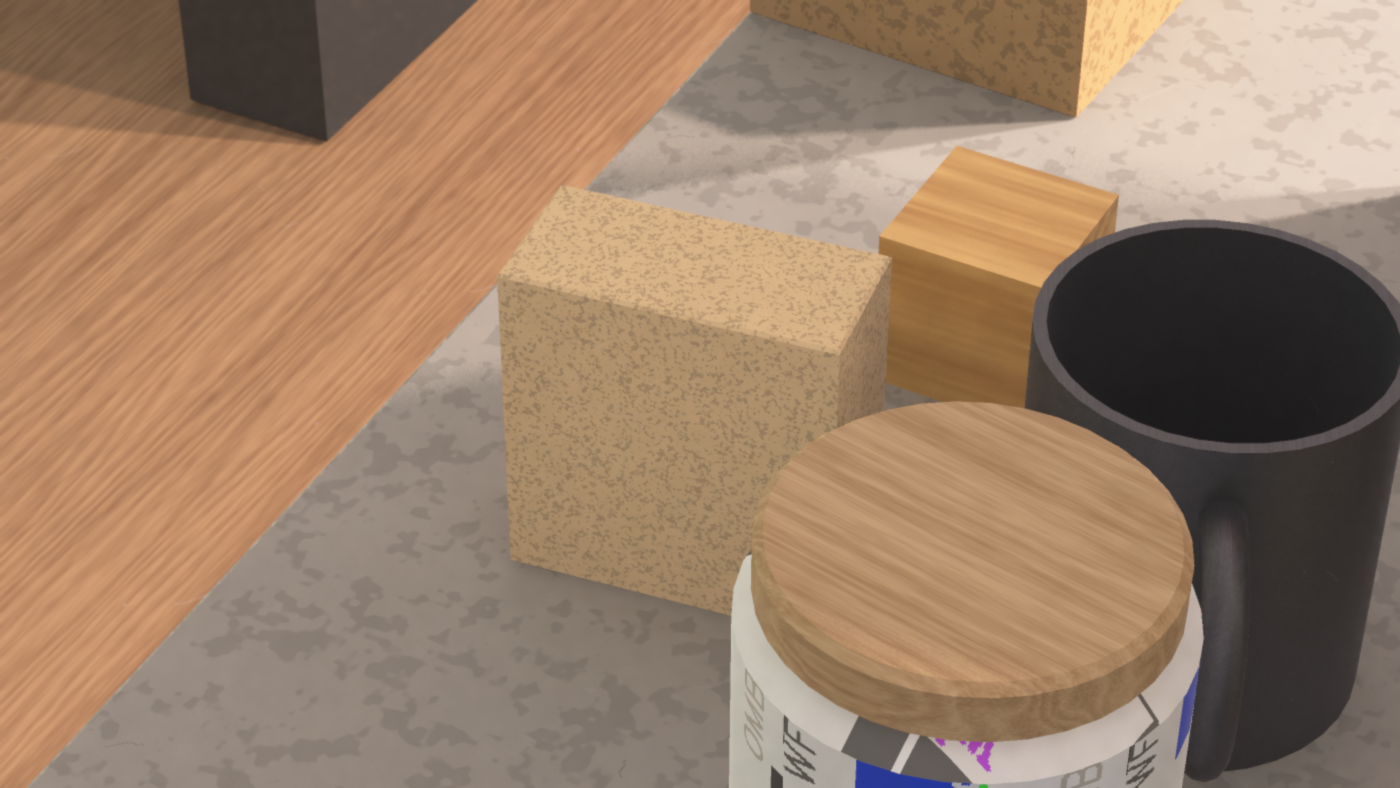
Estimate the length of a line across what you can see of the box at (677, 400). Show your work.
Real span ≈ 9.3 cm
Endpoints: (636, 591), (717, 219)
Apparent span = √((717 − 636)² + (591 − 219)²) = 381 px
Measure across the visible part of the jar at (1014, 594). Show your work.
Real span ≈ 8.7 cm
Endpoints: (733, 594), (1195, 594)
Apparent span = 1195 − 733 = 462 px
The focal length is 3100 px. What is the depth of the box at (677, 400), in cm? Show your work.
Depth = focal length × real span ÷ apparent span = 3100 × 9.3 ÷ 381 = 75.7 cm
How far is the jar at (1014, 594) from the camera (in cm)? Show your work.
Depth = focal length × real span ÷ apparent span = 3100 × 8.7 ÷ 462 = 58.4 cm
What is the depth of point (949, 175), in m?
0.79
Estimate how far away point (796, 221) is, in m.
0.85
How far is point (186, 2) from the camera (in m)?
1.97
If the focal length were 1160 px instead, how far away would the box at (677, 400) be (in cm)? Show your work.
Depth = focal length × real span ÷ apparent span = 1160 × 9.3 ÷ 381 = 28.3 cm
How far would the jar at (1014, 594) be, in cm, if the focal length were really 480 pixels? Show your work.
Depth = focal length × real span ÷ apparent span = 480 × 8.7 ÷ 462 = 9.0 cm
